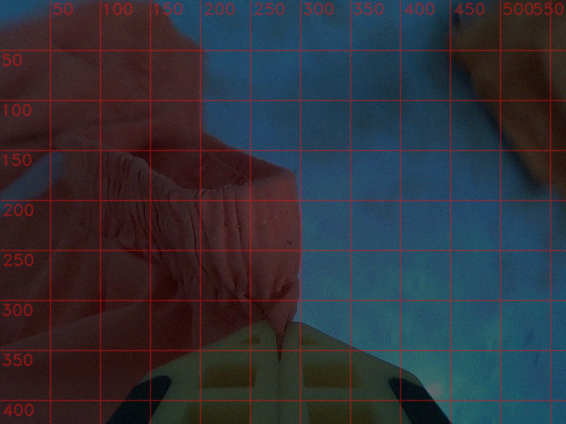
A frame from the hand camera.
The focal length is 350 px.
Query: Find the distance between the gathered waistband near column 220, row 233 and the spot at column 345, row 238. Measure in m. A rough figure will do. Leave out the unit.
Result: 0.19
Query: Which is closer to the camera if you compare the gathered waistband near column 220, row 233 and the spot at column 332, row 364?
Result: spot at column 332, row 364
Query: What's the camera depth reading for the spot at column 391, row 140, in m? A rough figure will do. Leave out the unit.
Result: 0.32
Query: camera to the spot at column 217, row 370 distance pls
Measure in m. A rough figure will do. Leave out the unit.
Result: 0.07
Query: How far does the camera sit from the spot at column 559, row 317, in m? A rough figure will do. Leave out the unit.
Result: 0.30
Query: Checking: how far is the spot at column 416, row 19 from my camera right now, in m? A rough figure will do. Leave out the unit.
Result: 0.38
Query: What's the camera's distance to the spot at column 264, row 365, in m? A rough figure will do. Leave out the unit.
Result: 0.07
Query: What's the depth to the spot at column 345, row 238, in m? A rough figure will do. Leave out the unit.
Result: 0.28
